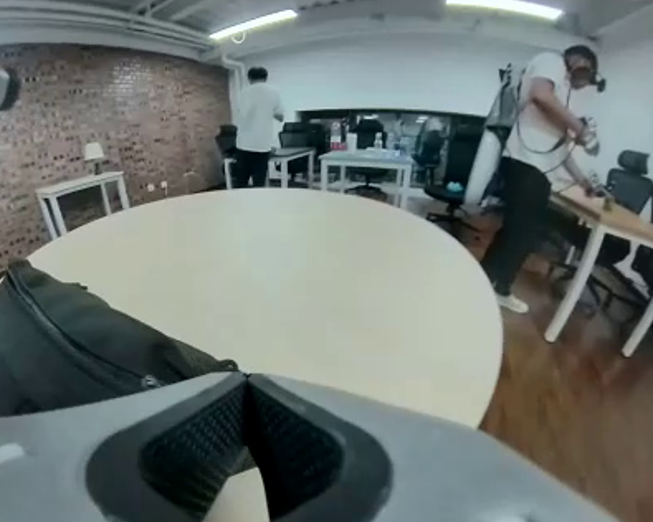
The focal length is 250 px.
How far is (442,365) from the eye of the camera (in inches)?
10.18

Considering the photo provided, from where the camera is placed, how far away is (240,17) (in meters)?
2.675

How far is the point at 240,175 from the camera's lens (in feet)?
8.154

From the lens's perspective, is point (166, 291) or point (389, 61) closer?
point (166, 291)

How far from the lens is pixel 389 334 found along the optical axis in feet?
0.972

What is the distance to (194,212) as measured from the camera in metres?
0.632

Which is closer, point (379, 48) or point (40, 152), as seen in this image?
point (40, 152)

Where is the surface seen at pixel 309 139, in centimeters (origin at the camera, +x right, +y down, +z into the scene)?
(-21.1, -210.7, 409.1)

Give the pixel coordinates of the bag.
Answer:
(47,337)

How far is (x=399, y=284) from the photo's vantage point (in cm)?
38.7

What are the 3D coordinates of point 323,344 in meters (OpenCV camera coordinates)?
(-0.001, 0.093, 0.277)

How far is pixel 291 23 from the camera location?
2716 millimetres

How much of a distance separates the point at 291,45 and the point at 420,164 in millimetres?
2876

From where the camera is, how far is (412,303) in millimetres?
351

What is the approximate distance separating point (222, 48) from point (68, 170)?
10.053ft

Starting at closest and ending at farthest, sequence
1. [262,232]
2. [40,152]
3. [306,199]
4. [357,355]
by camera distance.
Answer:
1. [357,355]
2. [262,232]
3. [306,199]
4. [40,152]

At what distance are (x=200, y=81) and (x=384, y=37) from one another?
3014 millimetres

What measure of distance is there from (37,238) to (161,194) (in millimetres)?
1867
